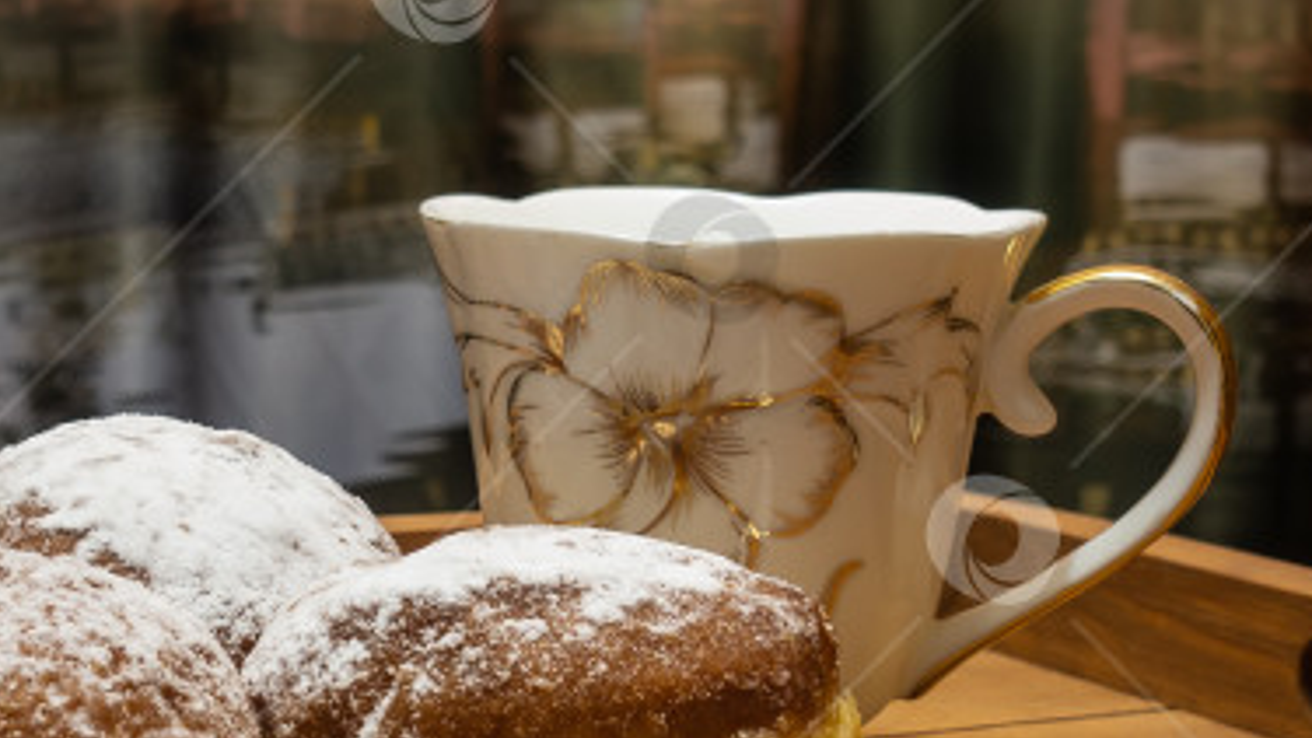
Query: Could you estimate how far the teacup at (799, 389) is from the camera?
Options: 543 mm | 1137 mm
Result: 543 mm
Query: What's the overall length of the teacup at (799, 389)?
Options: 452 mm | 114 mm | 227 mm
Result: 114 mm
